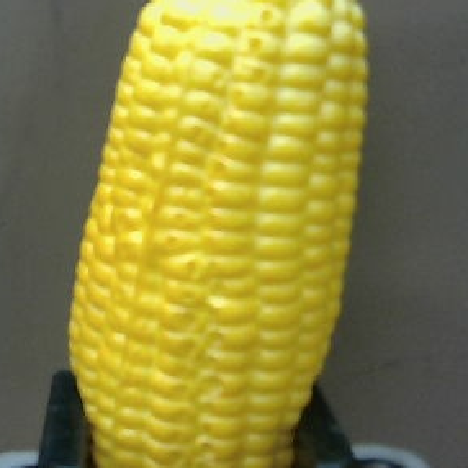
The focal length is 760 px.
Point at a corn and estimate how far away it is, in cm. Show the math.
Pixel: (216, 246)
Edge pixels: (105, 144), (356, 181)
Size in pixels = √((356 - 105)² + (181 - 144)²) = 254 px
Physical size ≈ 4.0 cm
Depth = focal length · physical size / size in pixels = 760 · 4.0 / 254 = 12.0 cm
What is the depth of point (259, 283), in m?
0.11
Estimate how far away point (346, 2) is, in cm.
11.1
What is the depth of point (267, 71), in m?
0.11
